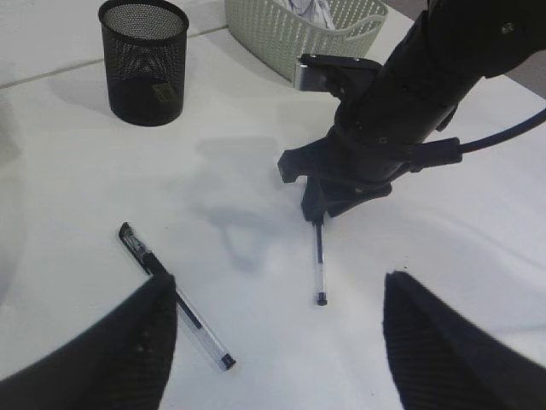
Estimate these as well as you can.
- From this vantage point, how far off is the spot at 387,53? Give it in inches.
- 26.9 in
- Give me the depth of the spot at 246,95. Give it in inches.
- 20.9 in
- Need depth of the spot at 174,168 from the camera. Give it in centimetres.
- 42.4 cm
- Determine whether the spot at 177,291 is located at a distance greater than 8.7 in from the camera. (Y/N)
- Y
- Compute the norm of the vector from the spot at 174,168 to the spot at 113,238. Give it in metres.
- 0.098 m
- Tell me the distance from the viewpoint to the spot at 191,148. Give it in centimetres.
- 44.9 cm
